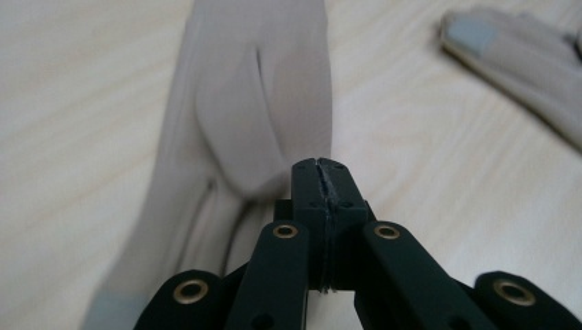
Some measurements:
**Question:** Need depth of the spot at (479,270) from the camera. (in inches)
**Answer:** 5.2

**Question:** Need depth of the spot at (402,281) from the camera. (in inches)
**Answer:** 2.2

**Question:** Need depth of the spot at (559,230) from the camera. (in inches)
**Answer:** 5.6

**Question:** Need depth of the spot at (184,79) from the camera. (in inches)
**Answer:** 6.8

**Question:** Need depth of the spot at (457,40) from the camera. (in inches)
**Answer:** 7.2

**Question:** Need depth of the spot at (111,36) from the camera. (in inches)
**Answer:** 7.3

